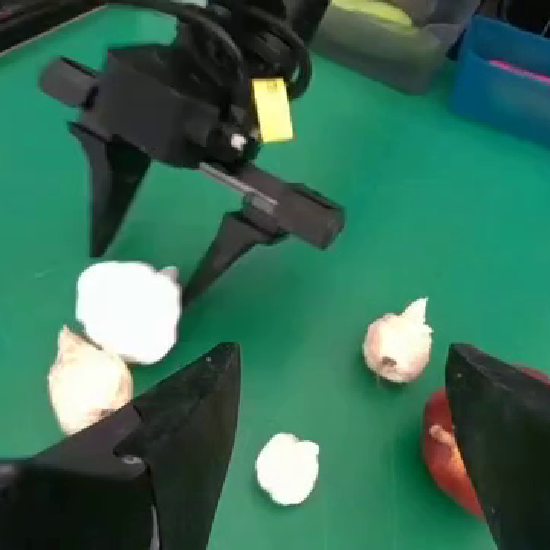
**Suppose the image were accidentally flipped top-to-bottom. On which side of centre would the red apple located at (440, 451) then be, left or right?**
right

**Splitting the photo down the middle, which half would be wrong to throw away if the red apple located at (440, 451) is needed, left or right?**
right

